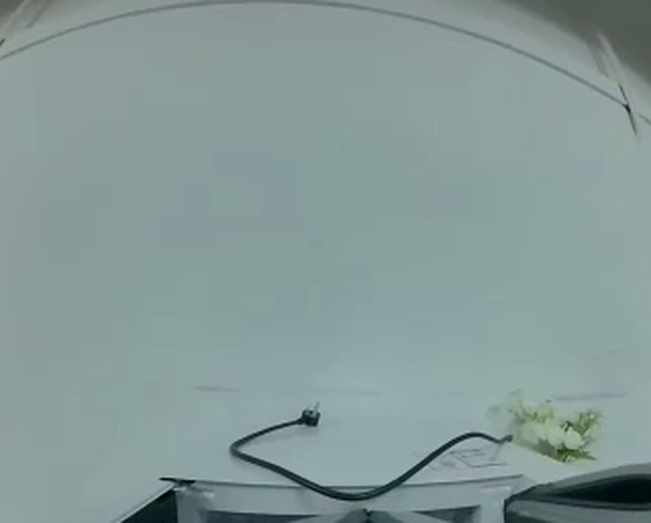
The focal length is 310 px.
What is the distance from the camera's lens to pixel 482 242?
2.246ft

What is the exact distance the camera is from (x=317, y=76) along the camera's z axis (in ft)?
2.74

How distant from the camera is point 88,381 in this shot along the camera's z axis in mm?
562

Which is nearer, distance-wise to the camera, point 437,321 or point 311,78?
point 437,321

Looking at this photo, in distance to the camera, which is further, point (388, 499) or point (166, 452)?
point (166, 452)

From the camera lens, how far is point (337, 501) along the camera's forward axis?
22.2cm

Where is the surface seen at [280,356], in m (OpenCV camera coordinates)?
(-0.091, 0.181, 0.582)

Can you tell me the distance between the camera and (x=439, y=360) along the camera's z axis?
0.59m

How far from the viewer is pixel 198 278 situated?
24.95 inches

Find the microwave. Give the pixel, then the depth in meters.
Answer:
(331, 487), 0.229 meters

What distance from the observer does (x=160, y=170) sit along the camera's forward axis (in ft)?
2.38

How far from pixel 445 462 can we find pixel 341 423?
11.46 inches

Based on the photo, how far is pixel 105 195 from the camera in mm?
708

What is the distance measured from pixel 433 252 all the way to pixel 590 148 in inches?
30.75

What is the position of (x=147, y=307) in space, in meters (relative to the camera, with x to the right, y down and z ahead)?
(-0.372, 0.079, 0.614)

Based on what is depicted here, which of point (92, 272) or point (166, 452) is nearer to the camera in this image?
point (166, 452)

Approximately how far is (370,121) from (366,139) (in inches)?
2.51

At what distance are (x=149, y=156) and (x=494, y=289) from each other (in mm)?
880
